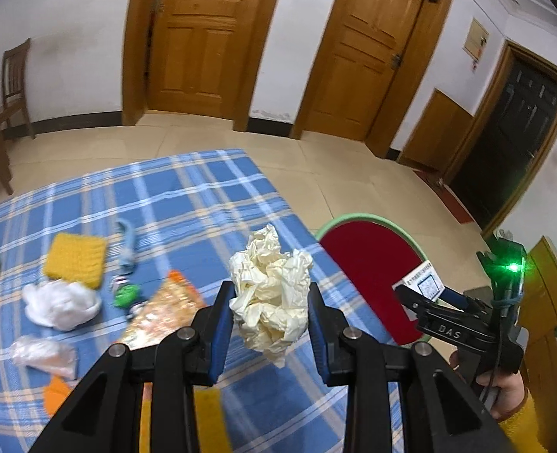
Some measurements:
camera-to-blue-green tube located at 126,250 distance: 20.7 centimetres.
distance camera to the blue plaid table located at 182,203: 29.6 centimetres.
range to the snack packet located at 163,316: 17.4 centimetres.
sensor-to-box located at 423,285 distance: 24.3 centimetres.
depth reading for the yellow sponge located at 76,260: 18.1 centimetres.
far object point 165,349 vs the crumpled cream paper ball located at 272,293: The crumpled cream paper ball located at 272,293.
